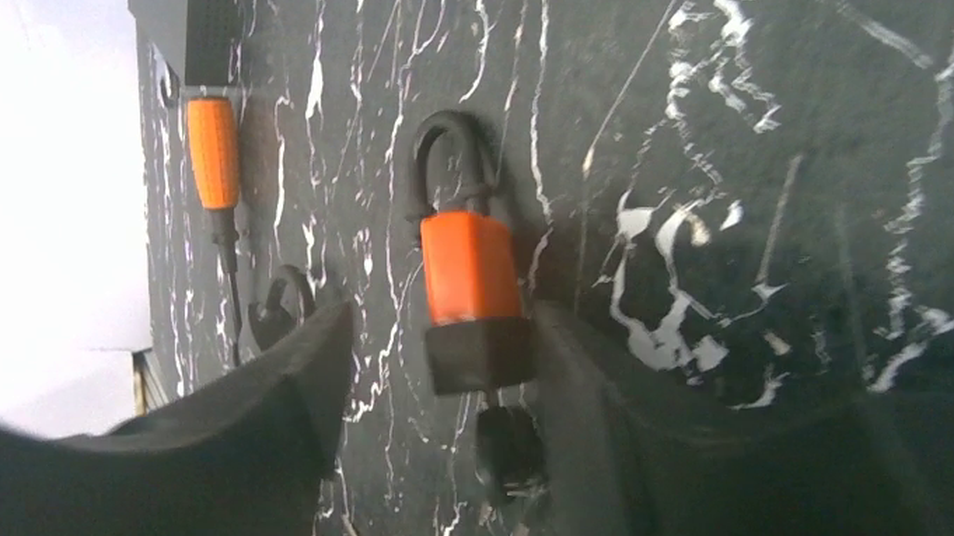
Input: To slide the dark padlock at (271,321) away from the centre of the photo, which side of it should you push on, left or right?
Output: Right.
Input: If someone wrongly assumed the dark padlock and the orange-and-black lock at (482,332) were equally far from the camera, would they overestimate or underestimate how big the dark padlock is compared with the orange-and-black lock?
Output: Underestimate.
Input: Would it be a mistake to say the orange-and-black lock is farther from the camera than the dark padlock?
Output: Yes.
Input: From the camera's view, which way, left or right, would the dark padlock need to slide to meet the gripper?
Output: Right.
